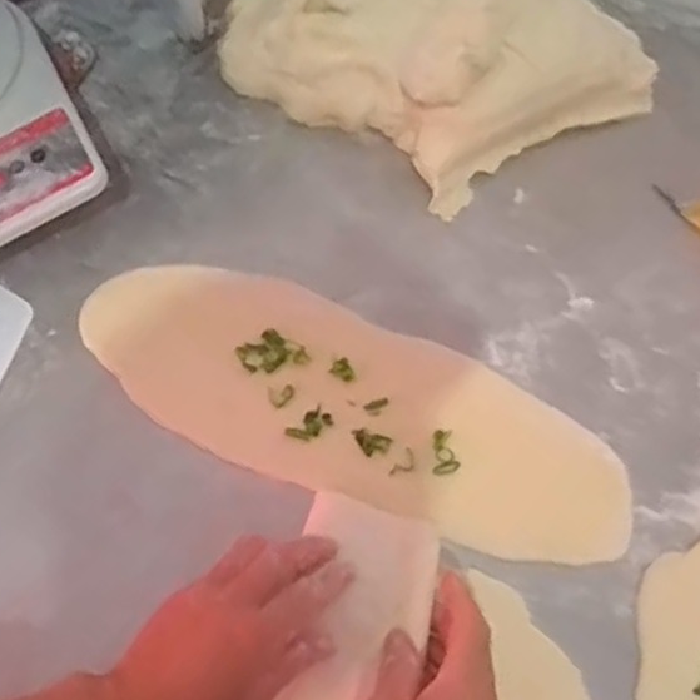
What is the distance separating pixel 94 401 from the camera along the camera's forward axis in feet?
1.709

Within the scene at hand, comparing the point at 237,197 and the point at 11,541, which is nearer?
the point at 11,541

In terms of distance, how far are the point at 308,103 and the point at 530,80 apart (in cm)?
15.1

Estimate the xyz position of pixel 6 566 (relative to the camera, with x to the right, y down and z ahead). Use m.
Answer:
(-0.210, 0.133, 0.497)

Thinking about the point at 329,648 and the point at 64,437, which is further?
the point at 64,437

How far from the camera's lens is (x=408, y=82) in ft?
1.781

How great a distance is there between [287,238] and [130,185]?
0.388ft

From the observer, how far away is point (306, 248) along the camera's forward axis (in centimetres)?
56.9

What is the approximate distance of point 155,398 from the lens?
52.2 centimetres

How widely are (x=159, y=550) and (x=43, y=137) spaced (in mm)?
267

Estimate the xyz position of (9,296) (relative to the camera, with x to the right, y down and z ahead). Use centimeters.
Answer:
(-22.8, -3.6, 54.3)

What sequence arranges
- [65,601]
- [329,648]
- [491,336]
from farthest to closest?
[491,336] → [65,601] → [329,648]

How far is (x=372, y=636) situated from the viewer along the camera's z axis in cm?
46.4

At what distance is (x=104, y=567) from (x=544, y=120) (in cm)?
41.9

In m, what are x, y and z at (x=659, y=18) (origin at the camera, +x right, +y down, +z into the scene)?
(0.239, -0.257, 0.659)

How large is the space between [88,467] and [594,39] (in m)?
0.442

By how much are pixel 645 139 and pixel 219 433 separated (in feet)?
1.212

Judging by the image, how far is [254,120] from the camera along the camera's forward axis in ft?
1.974

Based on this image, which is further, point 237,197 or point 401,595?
point 237,197

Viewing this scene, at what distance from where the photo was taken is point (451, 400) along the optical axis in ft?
1.762

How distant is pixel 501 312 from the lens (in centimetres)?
56.7

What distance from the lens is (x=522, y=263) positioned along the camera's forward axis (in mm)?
579

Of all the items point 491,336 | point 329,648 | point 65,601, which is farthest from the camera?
point 491,336
